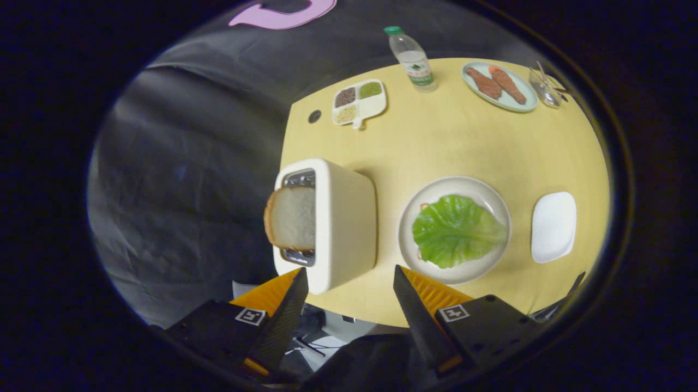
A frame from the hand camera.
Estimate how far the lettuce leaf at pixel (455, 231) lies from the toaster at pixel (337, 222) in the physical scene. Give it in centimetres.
roughly 19.5 centimetres
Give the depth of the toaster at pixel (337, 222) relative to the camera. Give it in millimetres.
It's 231 millimetres away.
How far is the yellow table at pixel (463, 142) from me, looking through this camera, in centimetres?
Depth: 28.6 centimetres.
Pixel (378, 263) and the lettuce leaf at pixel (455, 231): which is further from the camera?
My answer is pixel (378, 263).
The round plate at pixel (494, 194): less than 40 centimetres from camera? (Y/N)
Y.
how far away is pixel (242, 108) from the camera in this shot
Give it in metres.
0.532 metres, roughly.
